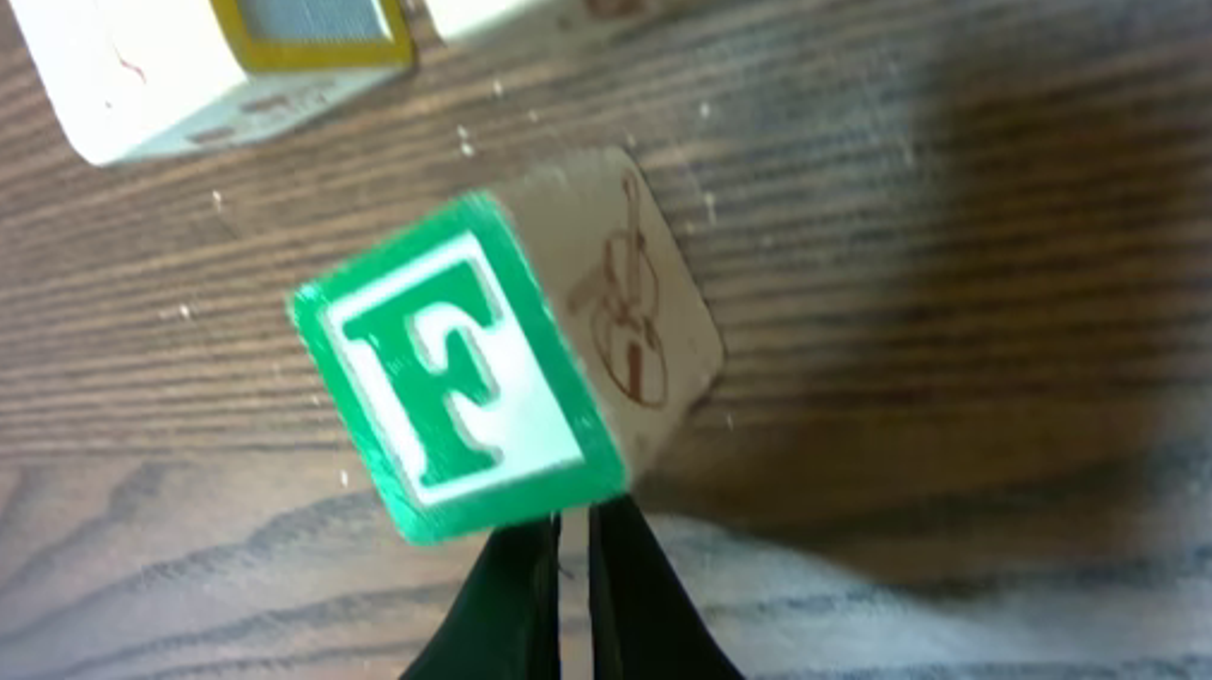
narrower than 2 centimetres, the letter block at x=513, y=336? (yes/no)
Answer:
no
How far away does the letter block at x=513, y=336 sit from the point where this was shot? In cm, please.
Answer:
Maybe 7.0 centimetres.
